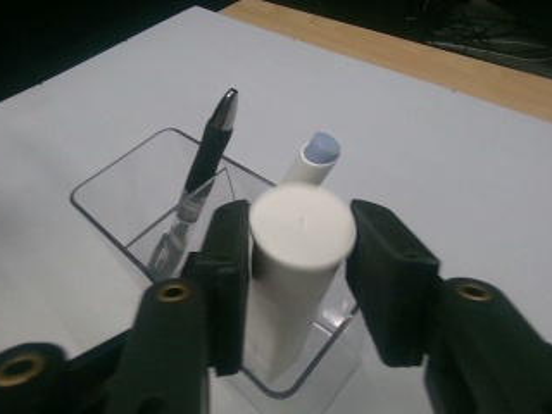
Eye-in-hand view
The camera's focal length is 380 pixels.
depth at the point at (409, 183) - 0.289 meters
depth reading for the thick white tube @ (294, 268) - 0.083 meters
the point at (397, 116) depth - 0.343 meters
